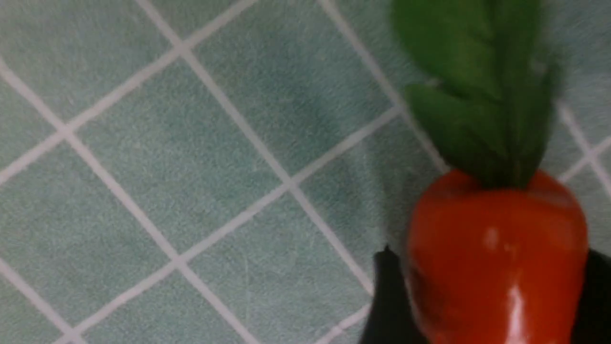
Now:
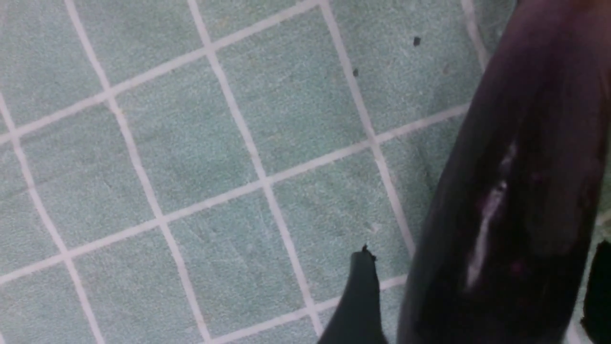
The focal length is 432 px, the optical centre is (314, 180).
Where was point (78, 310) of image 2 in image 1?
[218, 115]
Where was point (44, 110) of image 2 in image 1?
out of view
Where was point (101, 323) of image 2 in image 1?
[254, 124]
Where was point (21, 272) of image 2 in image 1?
[123, 84]
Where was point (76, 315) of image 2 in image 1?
[217, 123]
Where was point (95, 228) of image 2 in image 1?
out of view
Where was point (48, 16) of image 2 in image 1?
out of view
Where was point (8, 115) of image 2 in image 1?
out of view
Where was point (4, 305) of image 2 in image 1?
[110, 141]
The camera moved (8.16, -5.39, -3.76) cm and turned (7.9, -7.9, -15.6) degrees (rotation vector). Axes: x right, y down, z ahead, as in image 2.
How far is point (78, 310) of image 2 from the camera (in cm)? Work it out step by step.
Match in image 1: (218, 115)
Lens distortion: small
Corrected for the turn = (218, 115) rotated by (-7.9, 7.9, 15.6) degrees = (292, 160)
Parallax in x = 292 - 78 = 214 px
Pixels from centre = 292 - 314 = -22 px
Depth = (focal length * move right - pixels from centre * move ahead) / parallax = (432 * 8.16 - (-22) * (-3.76)) / 214 = (3525.12 - 82.72) / 214 = 3442.4 / 214 = 16.1 cm
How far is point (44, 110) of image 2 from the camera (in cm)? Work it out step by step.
Match in image 1: out of view, so can't triangulate
Estimated depth ≈ 15.4 cm
